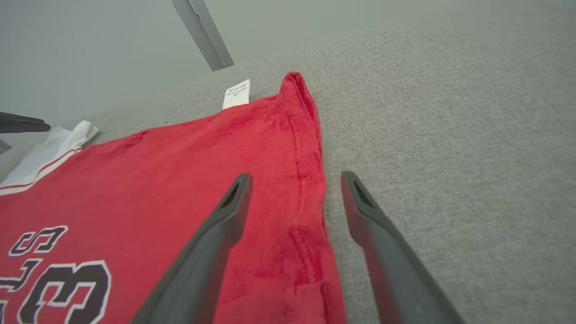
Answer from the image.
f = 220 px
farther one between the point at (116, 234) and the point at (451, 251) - The point at (116, 234).
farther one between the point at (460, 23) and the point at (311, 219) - The point at (460, 23).
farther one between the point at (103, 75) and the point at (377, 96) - The point at (103, 75).
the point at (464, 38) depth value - 20 cm.
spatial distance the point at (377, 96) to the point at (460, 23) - 15 cm.
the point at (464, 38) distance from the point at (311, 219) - 23 cm.
